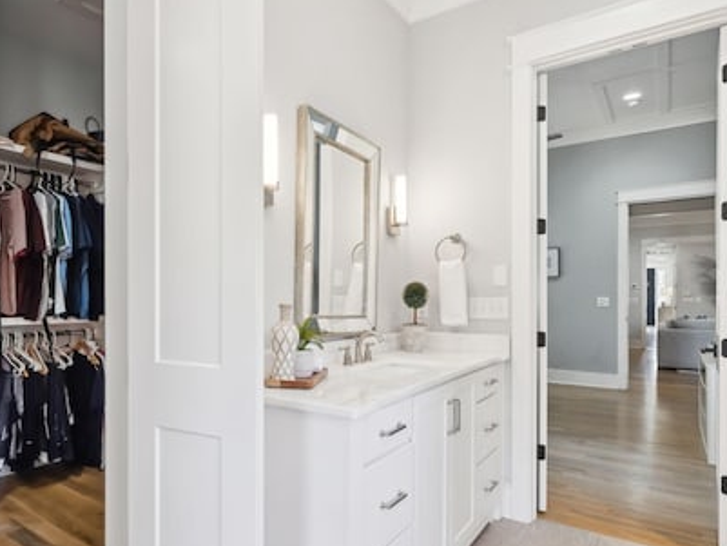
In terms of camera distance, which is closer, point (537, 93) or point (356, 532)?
point (356, 532)

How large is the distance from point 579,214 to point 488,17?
13.3ft

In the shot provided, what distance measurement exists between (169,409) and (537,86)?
2571mm

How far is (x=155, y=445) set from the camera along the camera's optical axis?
122cm

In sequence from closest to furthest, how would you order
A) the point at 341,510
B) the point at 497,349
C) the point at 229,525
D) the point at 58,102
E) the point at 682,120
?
the point at 229,525, the point at 341,510, the point at 497,349, the point at 58,102, the point at 682,120

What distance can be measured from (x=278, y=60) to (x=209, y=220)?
114cm

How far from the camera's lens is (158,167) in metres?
1.26

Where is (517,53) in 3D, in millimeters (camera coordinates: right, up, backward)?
(764, 1120, -2864)

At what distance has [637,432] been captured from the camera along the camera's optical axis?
4.47 m

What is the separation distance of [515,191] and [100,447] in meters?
2.86

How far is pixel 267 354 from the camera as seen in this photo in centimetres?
181

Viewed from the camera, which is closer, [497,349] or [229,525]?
[229,525]

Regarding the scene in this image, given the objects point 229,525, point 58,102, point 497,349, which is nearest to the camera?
point 229,525

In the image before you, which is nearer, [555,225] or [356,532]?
[356,532]

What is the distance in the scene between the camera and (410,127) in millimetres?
3158

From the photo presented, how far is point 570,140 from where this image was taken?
252 inches

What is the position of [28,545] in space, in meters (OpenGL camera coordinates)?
(-1.51, -1.23, -2.01)

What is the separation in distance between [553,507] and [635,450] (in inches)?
56.9

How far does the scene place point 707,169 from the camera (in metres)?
5.71

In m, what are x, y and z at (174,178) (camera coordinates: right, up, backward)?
(-0.48, 0.24, -1.23)

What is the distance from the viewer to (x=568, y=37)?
9.05 feet

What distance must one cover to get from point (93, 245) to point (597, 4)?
9.82 ft

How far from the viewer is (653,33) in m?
2.63
